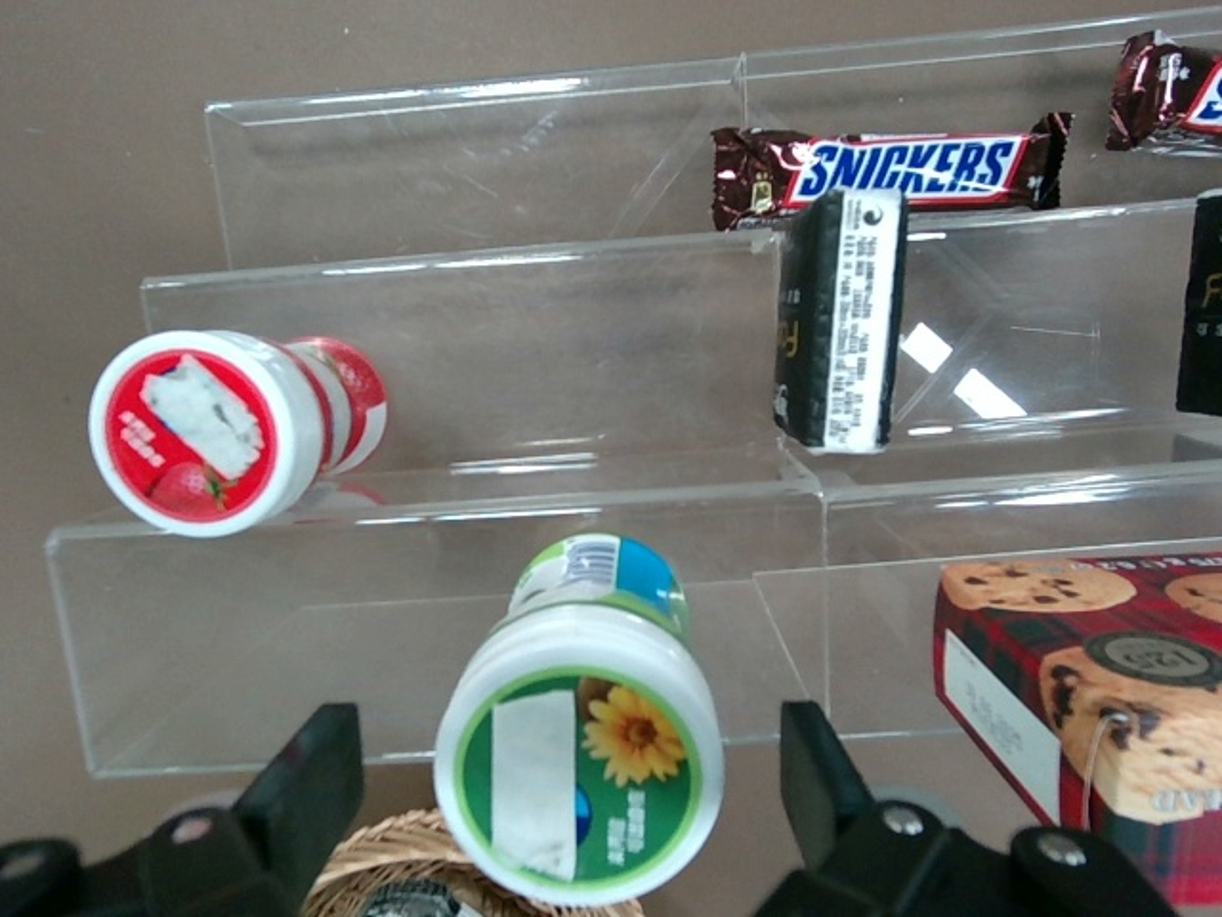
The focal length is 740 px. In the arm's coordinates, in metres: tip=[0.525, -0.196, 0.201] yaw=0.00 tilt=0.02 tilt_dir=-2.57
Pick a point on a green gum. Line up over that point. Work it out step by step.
Green gum: at (581, 740)
Going straight down, the gripper lands at: (573, 712)
Offset right in the image ≈ 0.003 m
Offset up in the image ≈ 0.005 m (as if seen from straight overhead; perspective puts the point's pixel below the landing spot)
Image right, in the arm's axes = (cos(yaw), sin(yaw)) = (cos(0.00), sin(0.00)) = (1.000, 0.000)
Image up, in the arm's axes = (-sin(yaw), cos(yaw)) = (0.000, 1.000)
Move = offset right * image right + offset up * image up = 0.003 * (1.000, 0.000) + 0.005 * (0.000, 1.000) = (0.003, 0.005) m
Target = tip + move = (0.525, -0.196) + (0.003, 0.005) = (0.528, -0.191) m
Length of the move = sqrt(0.003^2 + 0.005^2) = 0.006 m
Already lined up (within 0.02 m)? 0.006 < 0.02, so yes
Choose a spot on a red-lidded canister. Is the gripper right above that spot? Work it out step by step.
Red-lidded canister: at (228, 430)
Going straight down, the gripper lands at: (573, 712)
Offset right in the image ≈ -0.091 m
Offset up in the image ≈ 0.057 m
Image right, in the arm's axes = (cos(yaw), sin(yaw)) = (cos(0.00), sin(0.00)) = (1.000, 0.000)
Image up, in the arm's axes = (-sin(yaw), cos(yaw)) = (0.000, 1.000)
Move = offset right * image right + offset up * image up = -0.091 * (1.000, 0.000) + 0.057 * (0.000, 1.000) = (-0.091, 0.057) m
Target = tip + move = (0.525, -0.196) + (-0.091, 0.057) = (0.434, -0.139) m
Length of the move = sqrt((-0.091)^2 + 0.057^2) = 0.107 m
Lined up (within 0.02 m)? 0.107 >= 0.02, so no
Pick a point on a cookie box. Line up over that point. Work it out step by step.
Cookie box: at (1093, 707)
Going straight down, the gripper lands at: (573, 712)
Offset right in the image ≈ 0.101 m
Offset up in the image ≈ 0.006 m
Image right, in the arm's axes = (cos(yaw), sin(yaw)) = (cos(0.00), sin(0.00)) = (1.000, 0.000)
Image up, in the arm's axes = (-sin(yaw), cos(yaw)) = (0.000, 1.000)
Move = offset right * image right + offset up * image up = 0.101 * (1.000, 0.000) + 0.006 * (0.000, 1.000) = (0.101, 0.006) m
Target = tip + move = (0.525, -0.196) + (0.101, 0.006) = (0.626, -0.190) m
Length of the move = sqrt(0.101^2 + 0.006^2) = 0.101 m
Already lined up (within 0.02 m)? 0.101 >= 0.02, so no
